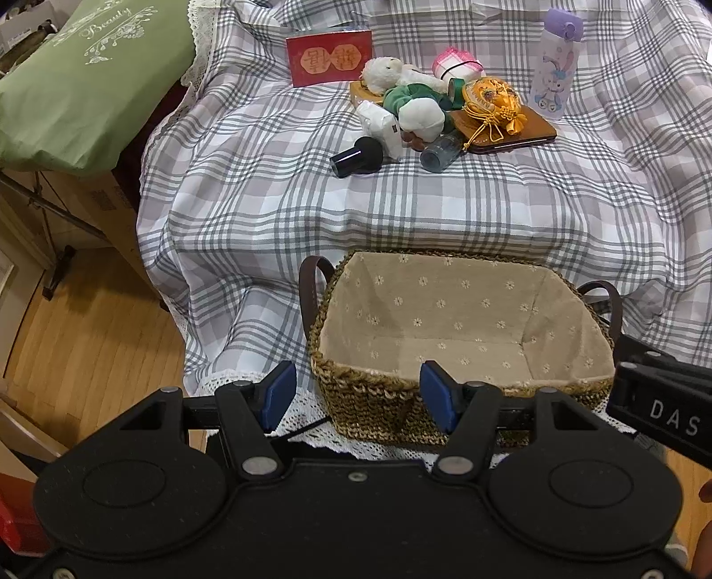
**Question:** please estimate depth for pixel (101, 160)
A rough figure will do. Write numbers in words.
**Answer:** two hundred ninety-five millimetres

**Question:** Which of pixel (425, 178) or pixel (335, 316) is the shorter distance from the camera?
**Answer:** pixel (335, 316)

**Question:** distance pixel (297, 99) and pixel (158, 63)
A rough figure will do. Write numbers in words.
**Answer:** two hundred thirty-two millimetres

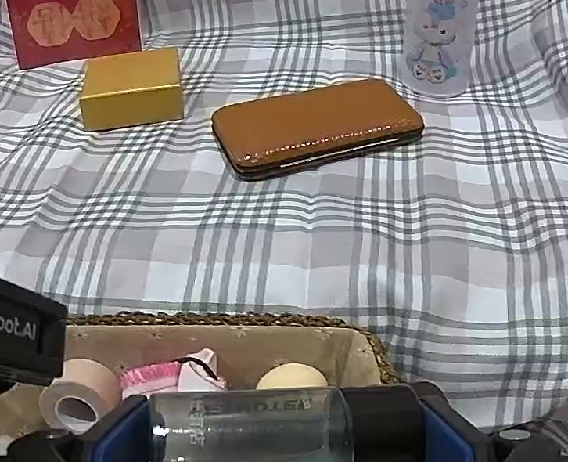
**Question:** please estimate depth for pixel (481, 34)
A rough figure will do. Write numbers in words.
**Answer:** five hundred thirty millimetres

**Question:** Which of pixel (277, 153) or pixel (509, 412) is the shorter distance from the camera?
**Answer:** pixel (509, 412)

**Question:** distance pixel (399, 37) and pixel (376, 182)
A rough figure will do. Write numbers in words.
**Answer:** two hundred thirty-seven millimetres

